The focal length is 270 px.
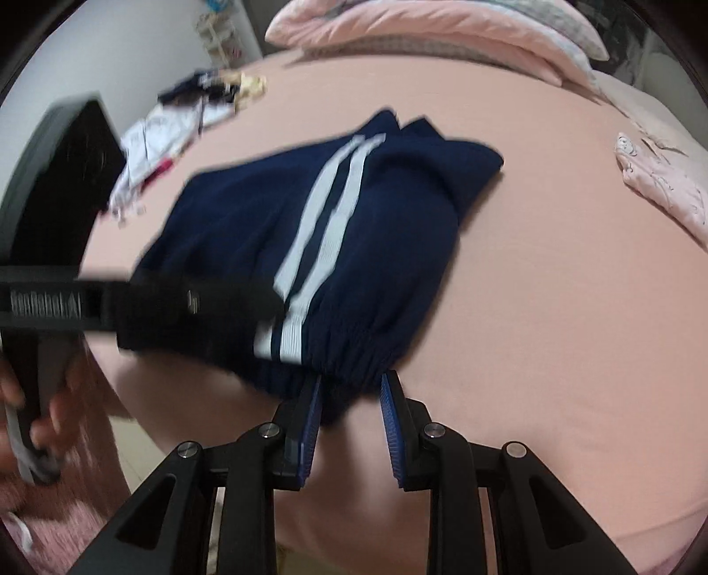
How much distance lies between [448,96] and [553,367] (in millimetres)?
370

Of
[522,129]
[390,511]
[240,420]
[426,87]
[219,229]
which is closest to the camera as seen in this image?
[390,511]

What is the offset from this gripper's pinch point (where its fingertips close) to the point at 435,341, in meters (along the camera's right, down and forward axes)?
(0.042, -0.018, 0.008)

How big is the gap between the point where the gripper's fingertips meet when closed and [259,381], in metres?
0.049

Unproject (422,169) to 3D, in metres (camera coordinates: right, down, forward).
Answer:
(0.044, -0.086, 0.152)

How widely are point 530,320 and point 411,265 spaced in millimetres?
77

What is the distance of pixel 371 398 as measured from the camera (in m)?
0.130

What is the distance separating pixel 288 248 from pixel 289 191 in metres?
0.056

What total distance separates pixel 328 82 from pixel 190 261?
452 mm

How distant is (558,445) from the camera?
96 millimetres

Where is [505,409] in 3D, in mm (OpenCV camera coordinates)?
(76, 52, 113)

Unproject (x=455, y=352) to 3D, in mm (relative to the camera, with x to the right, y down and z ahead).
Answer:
(53, 24, 132)

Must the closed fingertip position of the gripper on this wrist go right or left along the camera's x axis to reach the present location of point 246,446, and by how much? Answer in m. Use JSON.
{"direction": "left", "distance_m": 0.032}

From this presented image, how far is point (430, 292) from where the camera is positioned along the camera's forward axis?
13.7 centimetres

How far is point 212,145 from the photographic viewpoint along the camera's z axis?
33.0 cm

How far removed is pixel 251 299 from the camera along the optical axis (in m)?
0.110

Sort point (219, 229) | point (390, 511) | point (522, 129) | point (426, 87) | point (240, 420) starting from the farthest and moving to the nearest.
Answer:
point (426, 87) → point (522, 129) → point (219, 229) → point (240, 420) → point (390, 511)

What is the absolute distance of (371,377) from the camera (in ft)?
0.406

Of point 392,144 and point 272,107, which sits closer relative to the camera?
point 392,144

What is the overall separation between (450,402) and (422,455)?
5.8cm

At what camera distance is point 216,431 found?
13.4 centimetres

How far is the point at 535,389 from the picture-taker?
11.3 centimetres

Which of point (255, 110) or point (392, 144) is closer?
point (392, 144)

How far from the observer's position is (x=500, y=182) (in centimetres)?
18.3

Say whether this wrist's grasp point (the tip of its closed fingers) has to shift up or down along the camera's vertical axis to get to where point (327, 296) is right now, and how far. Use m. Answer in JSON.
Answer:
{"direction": "up", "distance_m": 0.041}

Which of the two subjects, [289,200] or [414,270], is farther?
[289,200]

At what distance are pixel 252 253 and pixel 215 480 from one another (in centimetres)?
13.0
